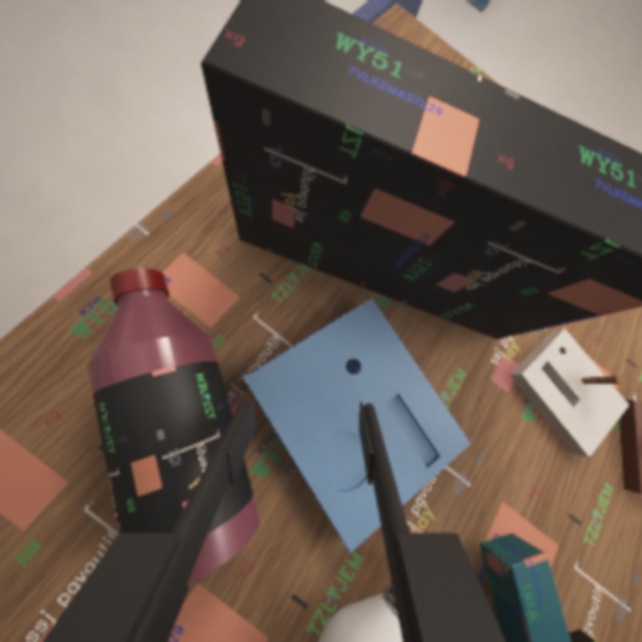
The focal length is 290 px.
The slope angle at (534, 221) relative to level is 90 degrees.
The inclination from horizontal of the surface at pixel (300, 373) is 0 degrees.
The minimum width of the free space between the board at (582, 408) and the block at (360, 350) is 7.7 centimeters.
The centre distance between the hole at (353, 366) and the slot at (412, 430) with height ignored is 6.0 centimeters.
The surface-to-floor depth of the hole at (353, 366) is 1.4 centimeters.
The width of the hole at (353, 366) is 1.2 centimeters.
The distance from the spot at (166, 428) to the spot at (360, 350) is 12.7 centimeters.
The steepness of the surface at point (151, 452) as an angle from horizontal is 2 degrees.
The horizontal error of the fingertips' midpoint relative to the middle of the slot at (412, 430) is 8.1 centimeters.
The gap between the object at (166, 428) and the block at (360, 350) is 1.3 centimeters.
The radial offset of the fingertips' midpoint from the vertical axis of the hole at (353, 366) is 4.8 centimeters.
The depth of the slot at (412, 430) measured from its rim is 0.5 centimeters.
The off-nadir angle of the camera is 16 degrees.
